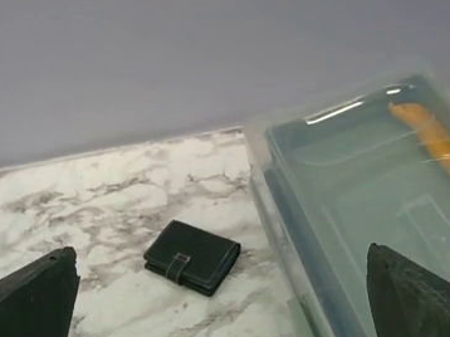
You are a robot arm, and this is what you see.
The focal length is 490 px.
For the fingers to line up with the large translucent grey-blue lidded box at [436, 216], the hand should shift 16.5 cm right.
The large translucent grey-blue lidded box at [436, 216] sits 39.4 cm from the camera.
